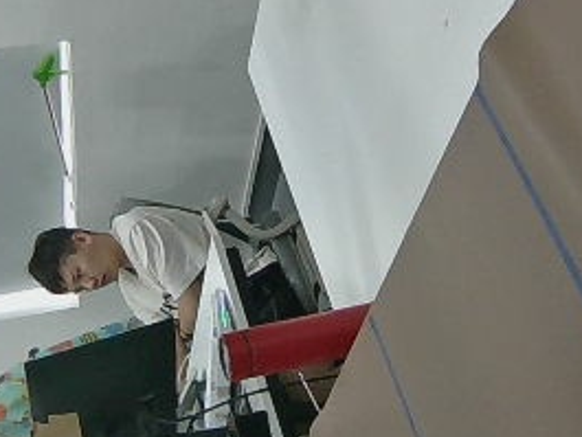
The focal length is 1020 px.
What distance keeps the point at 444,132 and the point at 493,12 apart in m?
0.182

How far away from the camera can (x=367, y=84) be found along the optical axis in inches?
51.57

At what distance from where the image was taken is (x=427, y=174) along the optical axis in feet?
3.896

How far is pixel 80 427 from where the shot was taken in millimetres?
2224

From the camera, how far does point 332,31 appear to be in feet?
4.574

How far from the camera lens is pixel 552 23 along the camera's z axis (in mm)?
704

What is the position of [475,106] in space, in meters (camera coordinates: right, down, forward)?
(0.152, -0.092, 0.832)

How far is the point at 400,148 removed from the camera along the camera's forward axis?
4.096ft

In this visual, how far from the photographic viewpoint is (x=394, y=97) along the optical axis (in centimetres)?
123.6

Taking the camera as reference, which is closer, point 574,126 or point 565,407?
point 574,126

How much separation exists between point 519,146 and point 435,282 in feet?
0.750

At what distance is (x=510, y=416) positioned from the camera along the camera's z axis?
0.877 metres

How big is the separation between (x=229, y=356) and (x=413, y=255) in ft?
1.318

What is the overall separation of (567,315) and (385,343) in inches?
15.19

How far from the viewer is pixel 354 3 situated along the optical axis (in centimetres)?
130.2

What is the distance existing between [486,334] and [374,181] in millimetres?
478

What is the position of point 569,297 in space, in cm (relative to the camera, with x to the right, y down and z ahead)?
(20.5, 5.7, 75.4)

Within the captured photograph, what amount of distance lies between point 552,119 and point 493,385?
27.4cm

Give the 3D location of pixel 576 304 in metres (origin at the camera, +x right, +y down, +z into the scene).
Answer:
(0.207, 0.062, 0.746)
